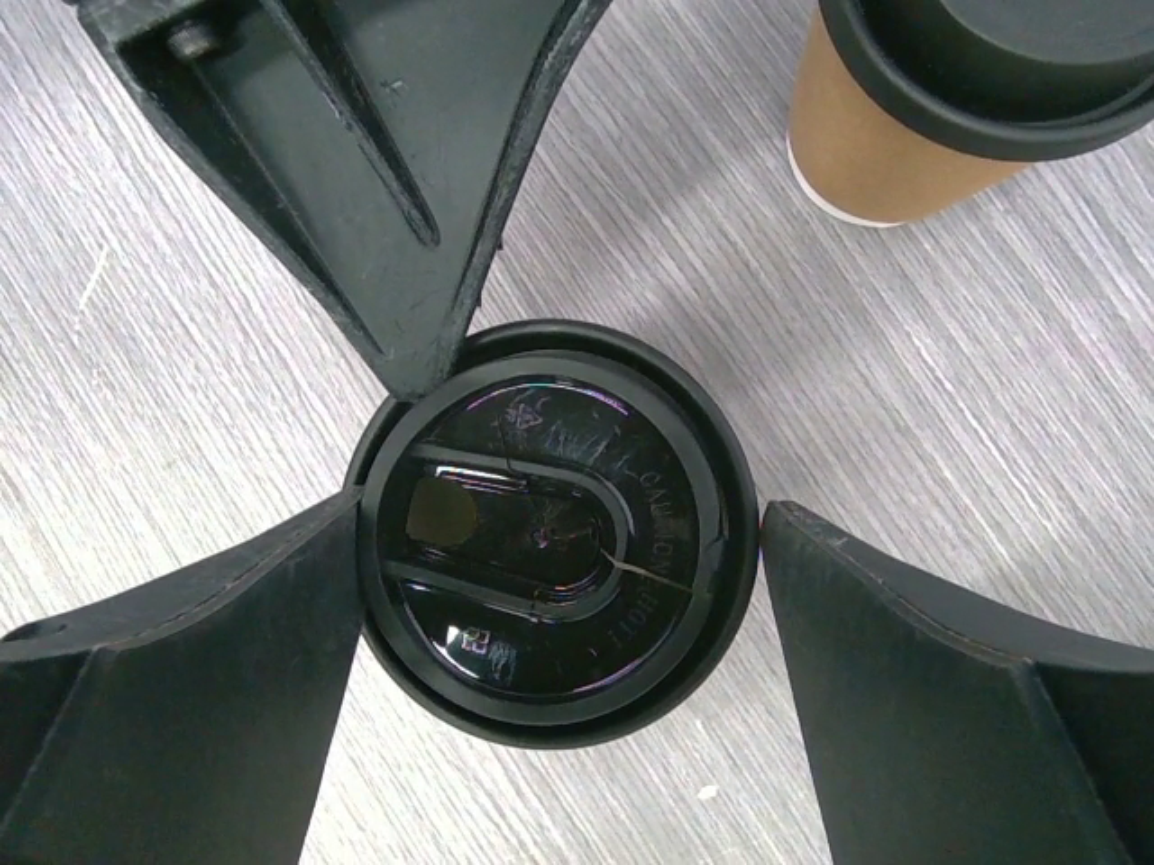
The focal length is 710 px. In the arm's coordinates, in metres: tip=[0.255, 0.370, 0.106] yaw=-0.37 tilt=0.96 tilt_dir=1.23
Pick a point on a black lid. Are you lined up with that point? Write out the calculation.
Black lid: at (1023, 80)
Going straight down, the gripper lands at: (566, 516)
Gap right in the picture: about 0.091 m
Gap up in the picture: about 0.086 m
Picture right, in the arm's axes = (cos(yaw), sin(yaw)) = (cos(-0.37), sin(-0.37)) = (0.932, -0.362)
Picture up, in the arm's axes = (-sin(yaw), cos(yaw)) = (0.362, 0.932)
Move = gap right * picture right + gap up * picture up = 0.091 * (0.932, -0.362) + 0.086 * (0.362, 0.932) = (0.116, 0.047) m
Goal = tip + move = (0.255, 0.370) + (0.116, 0.047) = (0.371, 0.417) m
Length of the move = sqrt(0.116^2 + 0.047^2) = 0.125 m
Lined up (within 0.02 m)? 0.125 >= 0.02, so no
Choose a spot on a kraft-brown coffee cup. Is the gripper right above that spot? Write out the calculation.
Kraft-brown coffee cup: at (891, 145)
Going straight down, the gripper lands at: (566, 516)
Gap right in the picture: about 0.077 m
Gap up in the picture: about 0.088 m
Picture right, in the arm's axes = (cos(yaw), sin(yaw)) = (cos(-0.37), sin(-0.37)) = (0.932, -0.362)
Picture up, in the arm's axes = (-sin(yaw), cos(yaw)) = (0.362, 0.932)
Move = gap right * picture right + gap up * picture up = 0.077 * (0.932, -0.362) + 0.088 * (0.362, 0.932) = (0.104, 0.054) m
Goal = tip + move = (0.255, 0.370) + (0.104, 0.054) = (0.359, 0.424) m
Length of the move = sqrt(0.104^2 + 0.054^2) = 0.117 m
Lined up (within 0.02 m)? 0.117 >= 0.02, so no
